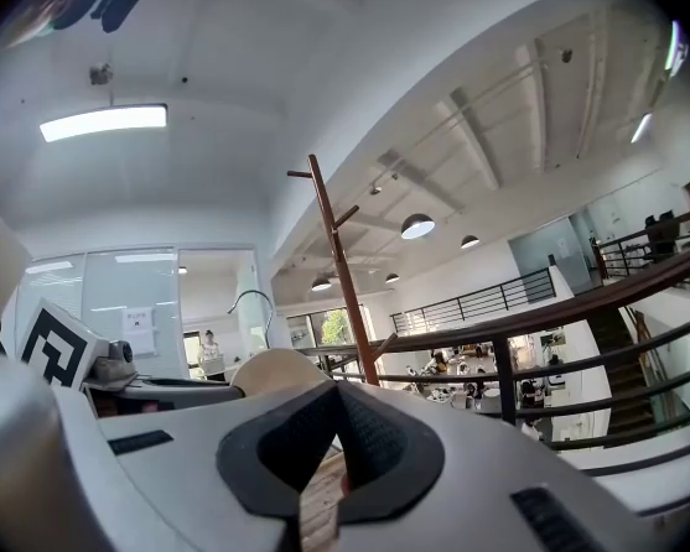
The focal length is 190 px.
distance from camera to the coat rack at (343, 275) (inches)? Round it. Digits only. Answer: 20
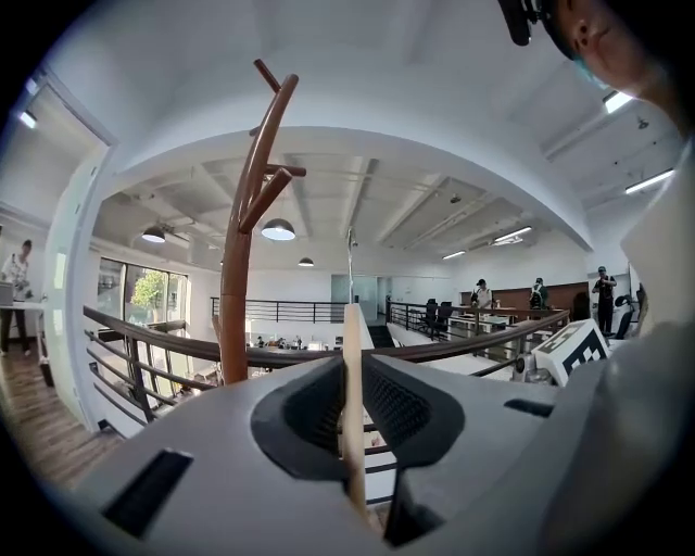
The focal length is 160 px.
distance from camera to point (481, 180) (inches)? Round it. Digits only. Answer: 40
